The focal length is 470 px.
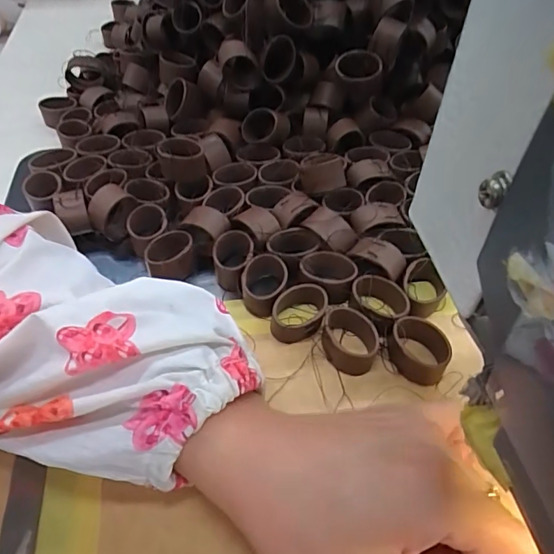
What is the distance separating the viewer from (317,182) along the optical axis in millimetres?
299

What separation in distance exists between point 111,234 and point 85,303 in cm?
12.8

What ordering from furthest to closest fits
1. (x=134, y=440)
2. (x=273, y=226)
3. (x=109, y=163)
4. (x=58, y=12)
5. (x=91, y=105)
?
1. (x=58, y=12)
2. (x=91, y=105)
3. (x=109, y=163)
4. (x=273, y=226)
5. (x=134, y=440)

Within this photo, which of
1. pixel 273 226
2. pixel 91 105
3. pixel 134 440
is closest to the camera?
pixel 134 440

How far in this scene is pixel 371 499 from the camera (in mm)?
151

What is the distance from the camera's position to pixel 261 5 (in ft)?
1.10

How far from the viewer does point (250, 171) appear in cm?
32.3

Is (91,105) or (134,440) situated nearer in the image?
(134,440)

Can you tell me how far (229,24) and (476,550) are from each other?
1.126 ft

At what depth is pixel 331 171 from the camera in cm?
29.6

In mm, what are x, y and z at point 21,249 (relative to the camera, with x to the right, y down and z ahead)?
(-112, -12, 208)

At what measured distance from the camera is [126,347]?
0.565ft

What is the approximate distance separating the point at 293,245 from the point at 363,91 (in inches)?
5.83

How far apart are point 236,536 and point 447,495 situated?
0.301ft

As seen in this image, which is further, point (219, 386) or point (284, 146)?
point (284, 146)

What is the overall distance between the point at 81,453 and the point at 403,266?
0.18 m

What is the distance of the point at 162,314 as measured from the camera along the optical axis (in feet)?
0.61

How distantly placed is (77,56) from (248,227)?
0.25m

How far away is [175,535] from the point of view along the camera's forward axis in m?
0.19

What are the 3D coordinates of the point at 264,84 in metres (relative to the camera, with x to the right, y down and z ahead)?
(-0.009, -0.141, 0.345)

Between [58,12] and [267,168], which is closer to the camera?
[267,168]

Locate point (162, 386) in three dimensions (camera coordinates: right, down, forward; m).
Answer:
(-0.040, 0.039, 0.167)

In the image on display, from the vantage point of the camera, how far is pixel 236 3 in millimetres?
340
